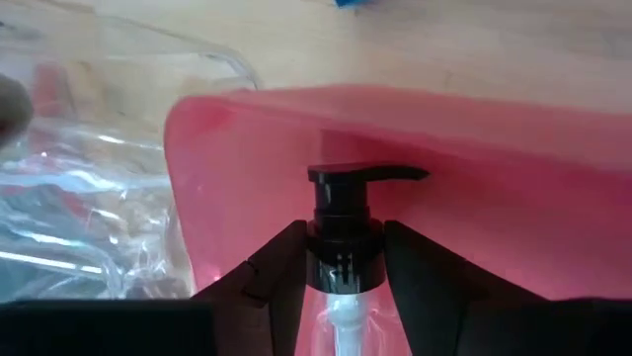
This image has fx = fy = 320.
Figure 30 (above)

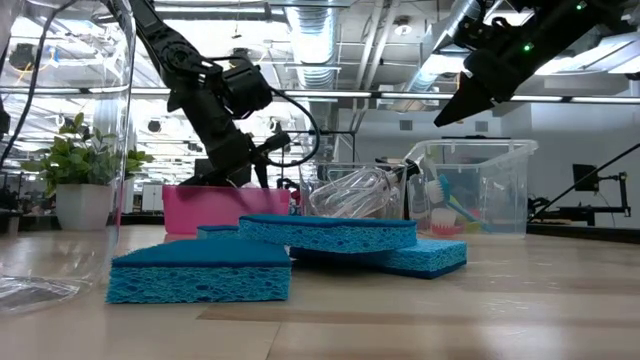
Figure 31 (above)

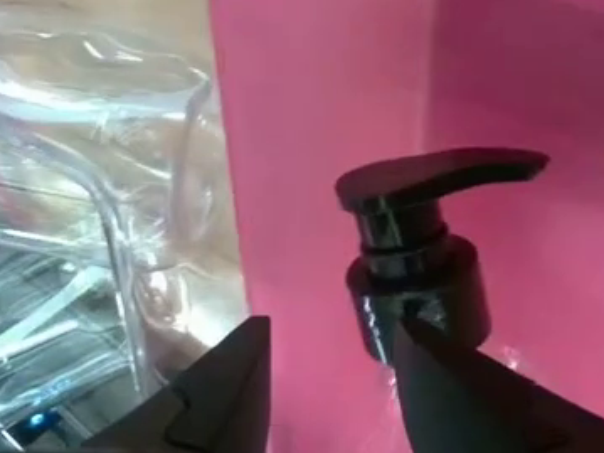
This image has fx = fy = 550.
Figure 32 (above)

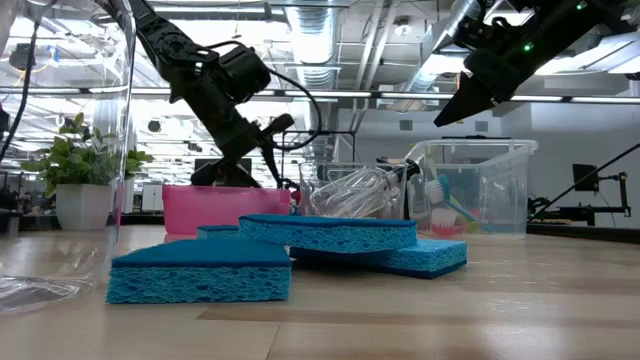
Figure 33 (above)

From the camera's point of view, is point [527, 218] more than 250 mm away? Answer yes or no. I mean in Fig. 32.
no
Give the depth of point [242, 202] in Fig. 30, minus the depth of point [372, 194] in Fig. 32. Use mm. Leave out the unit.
52
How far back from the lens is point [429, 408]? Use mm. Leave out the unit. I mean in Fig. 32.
86
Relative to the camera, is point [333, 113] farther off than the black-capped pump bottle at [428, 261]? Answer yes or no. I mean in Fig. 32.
yes
